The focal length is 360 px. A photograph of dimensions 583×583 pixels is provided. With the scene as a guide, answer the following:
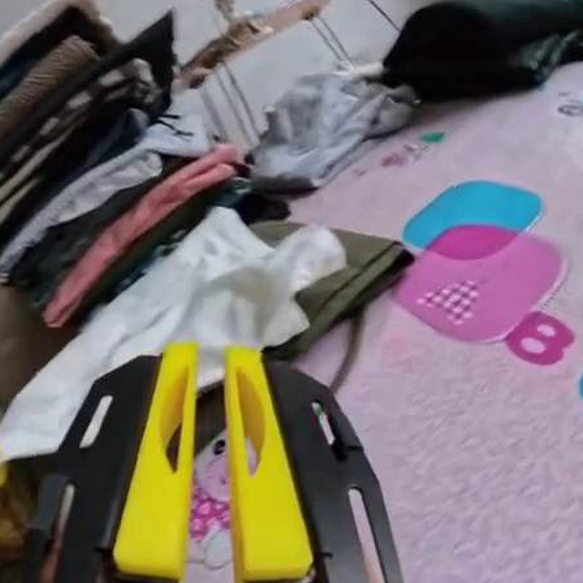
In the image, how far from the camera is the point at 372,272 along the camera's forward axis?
0.358 metres

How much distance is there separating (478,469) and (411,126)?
0.753m

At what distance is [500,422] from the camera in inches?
8.37

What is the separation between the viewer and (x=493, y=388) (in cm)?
23.6

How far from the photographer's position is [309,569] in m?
0.056

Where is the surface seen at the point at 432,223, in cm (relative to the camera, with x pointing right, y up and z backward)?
(17.3, 8.4, -43.8)

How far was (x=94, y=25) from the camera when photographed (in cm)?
50.8

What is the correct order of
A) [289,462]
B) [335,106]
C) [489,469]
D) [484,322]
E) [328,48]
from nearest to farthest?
[289,462], [489,469], [484,322], [335,106], [328,48]

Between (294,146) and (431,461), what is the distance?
84.5cm

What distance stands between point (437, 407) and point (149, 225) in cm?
51.0

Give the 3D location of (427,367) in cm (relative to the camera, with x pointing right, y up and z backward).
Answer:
(10.9, -5.6, -28.1)

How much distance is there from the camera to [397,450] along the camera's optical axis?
23.6 cm

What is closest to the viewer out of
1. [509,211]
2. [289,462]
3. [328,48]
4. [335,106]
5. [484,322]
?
[289,462]

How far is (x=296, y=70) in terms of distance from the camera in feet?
4.952

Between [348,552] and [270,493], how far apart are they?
0.065 ft

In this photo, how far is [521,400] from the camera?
218mm

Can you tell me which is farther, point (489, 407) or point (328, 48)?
point (328, 48)

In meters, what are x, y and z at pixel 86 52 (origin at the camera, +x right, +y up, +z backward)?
(-0.304, 0.408, -0.474)

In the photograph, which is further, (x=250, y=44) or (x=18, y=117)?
(x=250, y=44)

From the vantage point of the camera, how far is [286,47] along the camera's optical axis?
1.444 m

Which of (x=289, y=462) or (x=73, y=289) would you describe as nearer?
(x=289, y=462)

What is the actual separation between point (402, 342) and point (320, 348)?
0.268 feet

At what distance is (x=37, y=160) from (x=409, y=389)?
603 millimetres
